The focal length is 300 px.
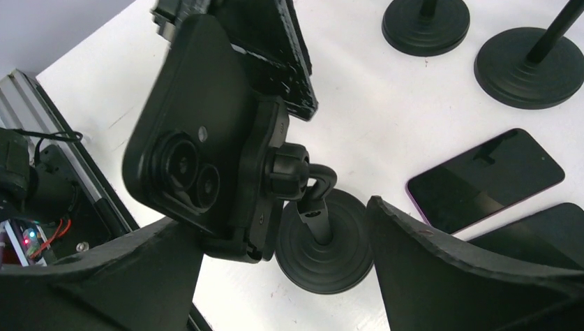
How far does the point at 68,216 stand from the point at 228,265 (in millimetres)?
228

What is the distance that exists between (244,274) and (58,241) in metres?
0.248

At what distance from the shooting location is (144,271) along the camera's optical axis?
0.268ft

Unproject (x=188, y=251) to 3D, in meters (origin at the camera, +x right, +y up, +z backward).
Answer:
(-0.040, -0.033, -0.115)

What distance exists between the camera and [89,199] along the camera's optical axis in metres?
0.397

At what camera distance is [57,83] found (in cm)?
50.9

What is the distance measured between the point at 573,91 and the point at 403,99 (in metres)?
0.179

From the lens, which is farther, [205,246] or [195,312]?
[195,312]

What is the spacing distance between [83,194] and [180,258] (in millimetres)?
378

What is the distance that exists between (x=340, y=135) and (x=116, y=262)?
0.326m

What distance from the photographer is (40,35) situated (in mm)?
531

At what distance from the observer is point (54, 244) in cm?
37.6

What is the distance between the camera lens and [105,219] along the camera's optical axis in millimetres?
384

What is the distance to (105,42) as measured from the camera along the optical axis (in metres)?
0.531

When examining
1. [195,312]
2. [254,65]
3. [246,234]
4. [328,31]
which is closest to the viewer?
[246,234]

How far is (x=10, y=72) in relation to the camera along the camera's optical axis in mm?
539

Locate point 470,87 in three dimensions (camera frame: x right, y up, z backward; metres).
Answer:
(0.221, 0.096, -0.369)

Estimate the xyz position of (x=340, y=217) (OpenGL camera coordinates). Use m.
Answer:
(0.053, -0.056, -0.326)

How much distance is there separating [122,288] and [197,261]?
0.186 feet

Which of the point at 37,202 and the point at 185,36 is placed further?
the point at 37,202

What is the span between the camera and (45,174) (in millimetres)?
369

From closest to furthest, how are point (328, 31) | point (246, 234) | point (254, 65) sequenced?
1. point (246, 234)
2. point (254, 65)
3. point (328, 31)
